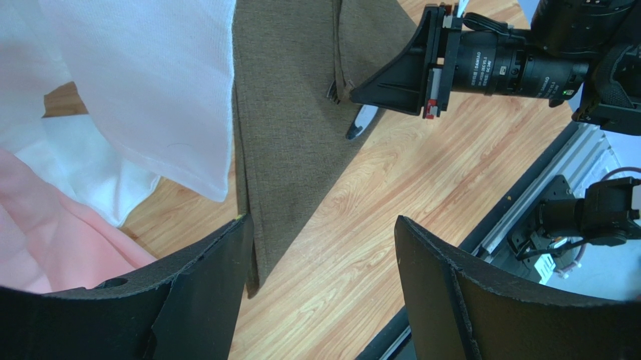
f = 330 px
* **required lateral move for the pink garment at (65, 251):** left
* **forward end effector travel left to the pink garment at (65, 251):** 0.03m
